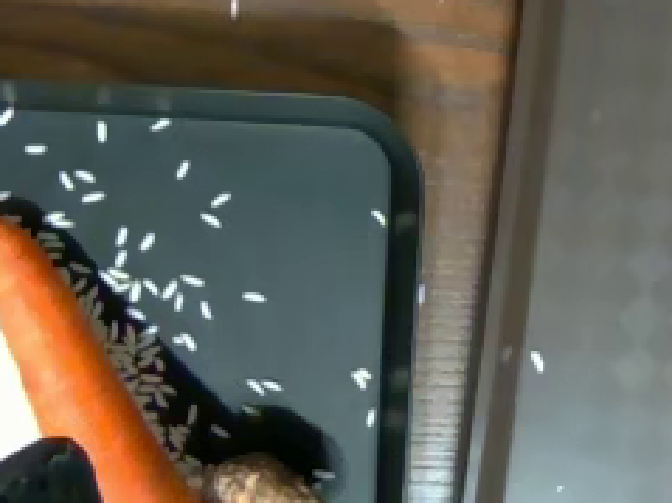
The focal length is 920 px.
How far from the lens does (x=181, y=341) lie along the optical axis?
30.5cm

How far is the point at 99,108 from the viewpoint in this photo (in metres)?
0.296

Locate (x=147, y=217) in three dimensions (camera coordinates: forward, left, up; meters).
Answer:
(0.300, 0.056, 0.011)

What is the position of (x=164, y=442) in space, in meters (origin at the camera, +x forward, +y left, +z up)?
(0.310, 0.051, -0.059)

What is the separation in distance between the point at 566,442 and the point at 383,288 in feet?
0.259

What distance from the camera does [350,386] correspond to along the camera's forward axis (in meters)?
0.303

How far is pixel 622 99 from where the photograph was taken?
28.1 cm

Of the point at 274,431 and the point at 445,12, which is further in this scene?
the point at 274,431

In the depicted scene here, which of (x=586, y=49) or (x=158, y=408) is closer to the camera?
(x=586, y=49)

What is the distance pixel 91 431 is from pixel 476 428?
11.4cm

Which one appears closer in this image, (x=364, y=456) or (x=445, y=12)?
(x=445, y=12)

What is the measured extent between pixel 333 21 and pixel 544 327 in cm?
11.9

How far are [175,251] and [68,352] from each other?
0.138ft

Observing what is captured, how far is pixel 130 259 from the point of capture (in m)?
0.302

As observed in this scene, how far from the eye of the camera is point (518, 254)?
0.956 ft

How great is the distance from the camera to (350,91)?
0.291 m

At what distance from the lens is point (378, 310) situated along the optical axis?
11.74 inches
